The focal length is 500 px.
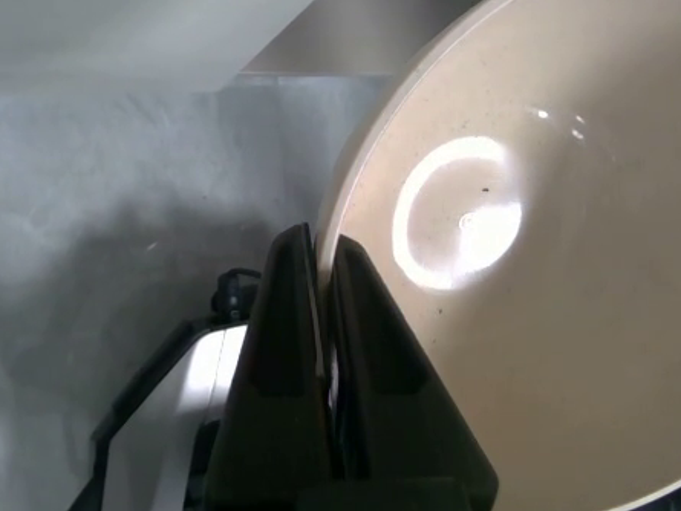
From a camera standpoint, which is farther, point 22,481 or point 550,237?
point 22,481

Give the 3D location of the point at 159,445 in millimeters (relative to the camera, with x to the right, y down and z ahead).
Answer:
(-188, 198, 495)

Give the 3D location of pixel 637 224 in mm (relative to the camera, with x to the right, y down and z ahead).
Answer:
(98, -10, 181)

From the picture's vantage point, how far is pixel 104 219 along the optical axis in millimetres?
665

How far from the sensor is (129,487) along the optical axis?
19.25 inches

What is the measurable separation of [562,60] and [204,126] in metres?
0.64

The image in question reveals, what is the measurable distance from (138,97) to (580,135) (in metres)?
0.64

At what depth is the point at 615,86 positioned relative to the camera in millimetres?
167

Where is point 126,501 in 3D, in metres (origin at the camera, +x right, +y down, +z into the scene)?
(-0.222, 0.255, 0.489)

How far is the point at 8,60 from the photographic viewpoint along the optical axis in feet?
1.23

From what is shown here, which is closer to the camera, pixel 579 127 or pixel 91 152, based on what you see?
pixel 579 127

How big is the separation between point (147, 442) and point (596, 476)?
452 mm

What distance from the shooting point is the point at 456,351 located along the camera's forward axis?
0.600 ft

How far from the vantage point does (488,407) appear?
0.564 feet

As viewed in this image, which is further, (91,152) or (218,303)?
(91,152)

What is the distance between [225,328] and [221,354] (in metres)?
0.03

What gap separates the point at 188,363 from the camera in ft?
1.63

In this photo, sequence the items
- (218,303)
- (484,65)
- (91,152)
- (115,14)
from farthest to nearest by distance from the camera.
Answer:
(91,152) > (218,303) > (115,14) > (484,65)

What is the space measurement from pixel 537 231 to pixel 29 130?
653 millimetres

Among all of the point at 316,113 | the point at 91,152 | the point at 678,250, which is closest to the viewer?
the point at 678,250

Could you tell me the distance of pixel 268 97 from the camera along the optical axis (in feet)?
2.50

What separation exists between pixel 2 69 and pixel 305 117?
1.523 feet

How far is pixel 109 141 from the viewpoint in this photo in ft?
2.16
